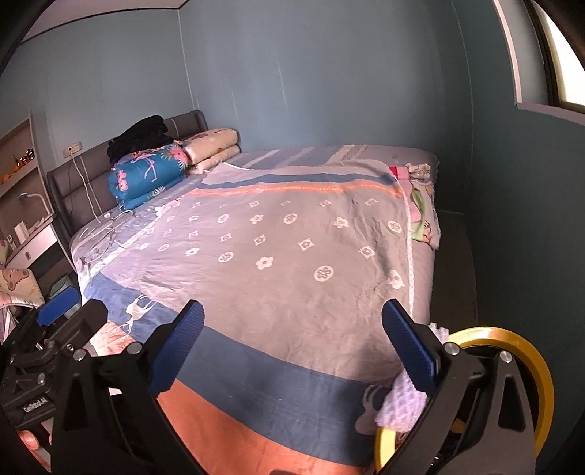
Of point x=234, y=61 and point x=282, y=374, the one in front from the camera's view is point x=282, y=374.
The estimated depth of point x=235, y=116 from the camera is 6.6 feet.
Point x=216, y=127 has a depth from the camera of 7.3 feet.
